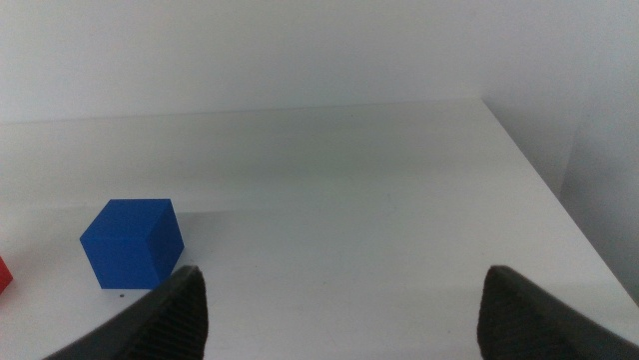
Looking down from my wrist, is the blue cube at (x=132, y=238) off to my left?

yes

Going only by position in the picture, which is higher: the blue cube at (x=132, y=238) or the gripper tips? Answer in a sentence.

In the picture, the blue cube at (x=132, y=238) appears higher than the gripper tips.

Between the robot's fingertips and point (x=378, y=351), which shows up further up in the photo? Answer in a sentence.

The robot's fingertips are further up in the photo.

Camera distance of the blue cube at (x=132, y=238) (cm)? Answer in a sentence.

The camera sees the blue cube at (x=132, y=238) at a depth of 31.4 centimetres.

